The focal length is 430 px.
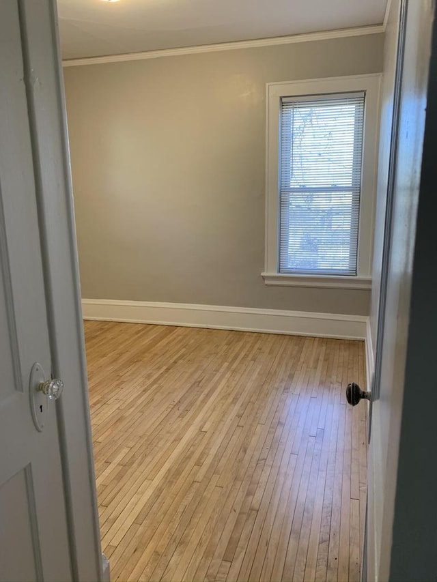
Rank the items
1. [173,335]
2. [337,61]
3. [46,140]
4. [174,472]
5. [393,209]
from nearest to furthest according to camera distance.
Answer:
[393,209]
[46,140]
[174,472]
[337,61]
[173,335]

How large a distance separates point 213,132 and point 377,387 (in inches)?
142

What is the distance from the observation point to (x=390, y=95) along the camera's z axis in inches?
90.9

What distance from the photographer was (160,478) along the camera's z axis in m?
2.17

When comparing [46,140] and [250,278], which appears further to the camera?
[250,278]

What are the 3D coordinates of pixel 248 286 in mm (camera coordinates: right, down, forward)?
(306, -42, 4383)

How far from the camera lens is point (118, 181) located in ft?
15.0

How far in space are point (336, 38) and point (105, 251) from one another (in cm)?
309

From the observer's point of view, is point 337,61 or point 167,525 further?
point 337,61

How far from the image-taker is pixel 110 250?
479cm

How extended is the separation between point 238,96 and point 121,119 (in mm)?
1261

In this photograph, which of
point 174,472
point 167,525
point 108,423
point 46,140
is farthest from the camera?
point 108,423

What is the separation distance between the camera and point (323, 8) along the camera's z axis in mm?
3230

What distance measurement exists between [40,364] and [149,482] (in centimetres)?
132

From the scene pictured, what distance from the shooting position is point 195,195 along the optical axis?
4.34 metres

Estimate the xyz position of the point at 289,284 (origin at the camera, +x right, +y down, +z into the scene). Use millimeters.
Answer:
(710, -68, 4234)

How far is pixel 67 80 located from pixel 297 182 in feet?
8.64

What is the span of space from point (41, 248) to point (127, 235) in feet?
12.1

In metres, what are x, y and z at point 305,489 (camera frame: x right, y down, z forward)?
(0.42, 0.96, 2.06)

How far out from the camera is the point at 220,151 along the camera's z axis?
164 inches

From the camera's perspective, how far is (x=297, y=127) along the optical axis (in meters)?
3.95

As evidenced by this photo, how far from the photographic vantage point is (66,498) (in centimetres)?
122

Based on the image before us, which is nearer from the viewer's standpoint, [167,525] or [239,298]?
[167,525]
